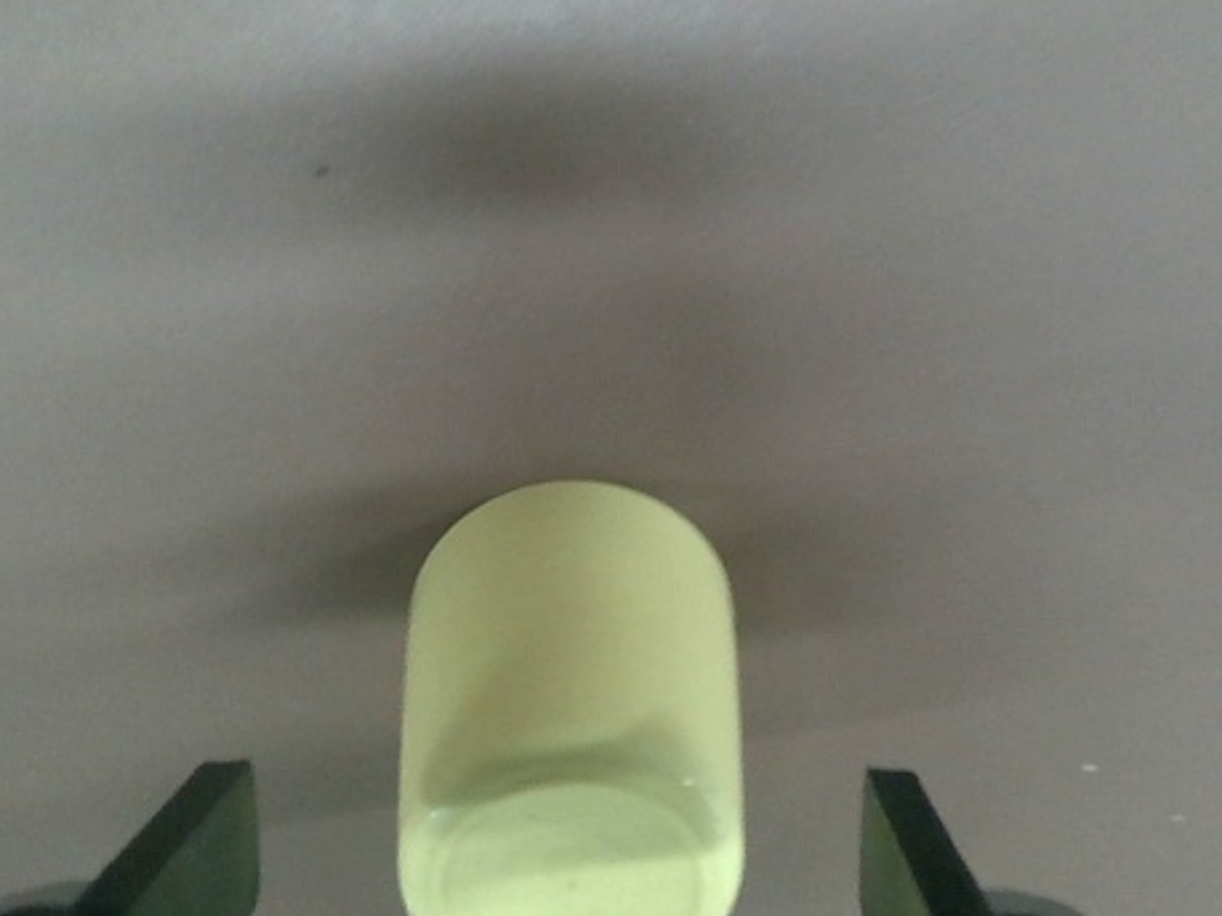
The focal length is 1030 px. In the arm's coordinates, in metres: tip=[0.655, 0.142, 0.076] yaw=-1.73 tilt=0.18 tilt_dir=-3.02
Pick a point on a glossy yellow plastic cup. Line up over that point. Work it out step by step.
Glossy yellow plastic cup: at (568, 725)
Where the gripper would land: (569, 791)
Gap right in the image: about 0.000 m
Gap up in the image: about 0.009 m
Image right, in the arm's axes = (cos(yaw), sin(yaw)) = (cos(-1.73), sin(-1.73)) = (-0.159, -0.987)
Image up, in the arm's axes = (-sin(yaw), cos(yaw)) = (0.987, -0.159)
Move = gap right * image right + gap up * image up = 0.000 * (-0.159, -0.987) + 0.009 * (0.987, -0.159) = (0.009, -0.001) m
Goal = tip + move = (0.655, 0.142) + (0.009, -0.001) = (0.664, 0.141) m
Length of the move = sqrt(0.009^2 + (-0.001)^2) = 0.009 m
Already lined up (within 0.02 m)? 0.009 < 0.02, so yes
